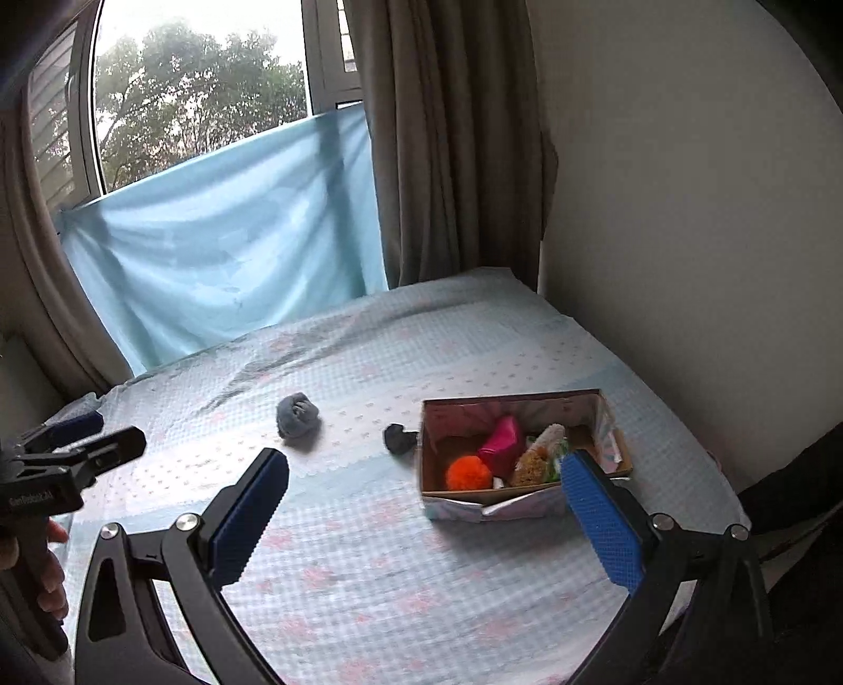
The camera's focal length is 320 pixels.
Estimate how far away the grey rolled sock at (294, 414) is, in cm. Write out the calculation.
Actual size ≈ 8.9 cm
Opposite edges: (287, 395), (304, 437)
Size in pixels = √((304 - 287)² + (437 - 395)²) = 45 px
Distance from the camera = focal length · actual size / size in pixels = 320 · 8.9 / 45 = 63.3 cm
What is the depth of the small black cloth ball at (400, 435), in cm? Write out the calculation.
Actual size ≈ 6.0 cm
Opposite edges: (400, 424), (400, 457)
Size in pixels = 457 - 424 = 33 px
Distance from the camera = focal length · actual size / size in pixels = 320 · 6.0 / 33 = 58.2 cm
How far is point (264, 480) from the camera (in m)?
0.090
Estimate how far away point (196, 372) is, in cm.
77.2
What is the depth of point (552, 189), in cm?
90.0
